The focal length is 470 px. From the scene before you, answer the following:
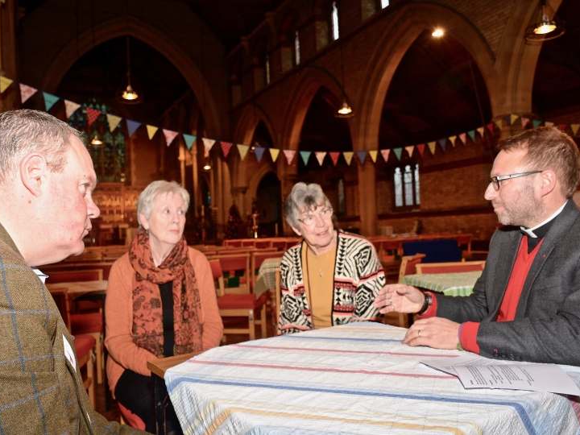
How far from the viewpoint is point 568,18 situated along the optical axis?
1015 cm

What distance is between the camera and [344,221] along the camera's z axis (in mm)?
18638

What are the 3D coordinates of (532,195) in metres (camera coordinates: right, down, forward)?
(0.84, -0.08, 1.66)

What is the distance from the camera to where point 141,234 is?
2.42 m

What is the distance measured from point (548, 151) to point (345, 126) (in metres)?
16.2

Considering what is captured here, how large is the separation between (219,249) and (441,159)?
9.76 m

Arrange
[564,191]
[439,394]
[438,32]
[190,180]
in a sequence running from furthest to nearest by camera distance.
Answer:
[190,180] → [438,32] → [564,191] → [439,394]

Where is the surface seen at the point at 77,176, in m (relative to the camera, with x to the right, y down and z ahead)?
(-0.41, -0.08, 0.91)

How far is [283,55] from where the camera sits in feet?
52.3

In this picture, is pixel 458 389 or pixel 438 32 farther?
pixel 438 32

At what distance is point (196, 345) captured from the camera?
2.32 metres

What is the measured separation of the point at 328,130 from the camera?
59.7 feet

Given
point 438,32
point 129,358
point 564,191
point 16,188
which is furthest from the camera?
point 438,32

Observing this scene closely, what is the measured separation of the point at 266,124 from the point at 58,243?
1693 cm

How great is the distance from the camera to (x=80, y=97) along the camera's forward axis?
79.4ft

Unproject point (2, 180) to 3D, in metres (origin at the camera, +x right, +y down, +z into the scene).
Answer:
(-0.51, -0.06, 0.82)

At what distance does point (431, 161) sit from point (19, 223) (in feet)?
51.1

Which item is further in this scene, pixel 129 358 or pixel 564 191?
pixel 129 358

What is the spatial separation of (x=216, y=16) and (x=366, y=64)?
854 cm

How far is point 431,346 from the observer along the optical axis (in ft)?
4.79

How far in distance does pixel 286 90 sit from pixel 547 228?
1485cm

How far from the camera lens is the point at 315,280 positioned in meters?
2.50
